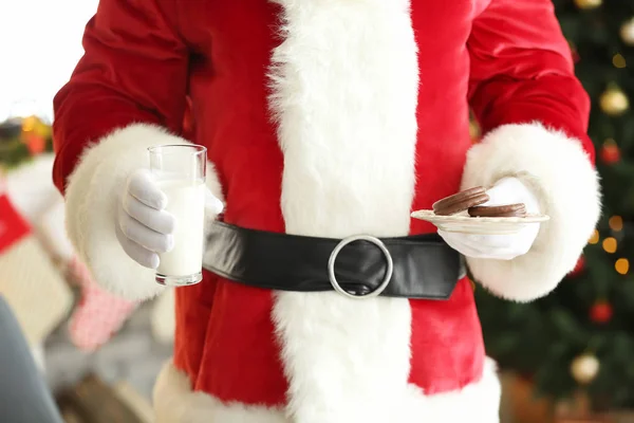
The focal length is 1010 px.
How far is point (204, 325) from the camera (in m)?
1.21
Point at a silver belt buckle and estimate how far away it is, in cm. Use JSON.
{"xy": [335, 258], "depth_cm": 110.9}
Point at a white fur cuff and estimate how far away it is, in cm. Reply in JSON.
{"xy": [555, 197], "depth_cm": 114.6}
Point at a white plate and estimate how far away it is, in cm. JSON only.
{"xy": [479, 223], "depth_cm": 102.9}
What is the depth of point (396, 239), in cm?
112.7
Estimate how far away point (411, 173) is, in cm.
113.0
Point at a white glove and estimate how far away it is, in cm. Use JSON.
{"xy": [149, 219], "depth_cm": 104.8}
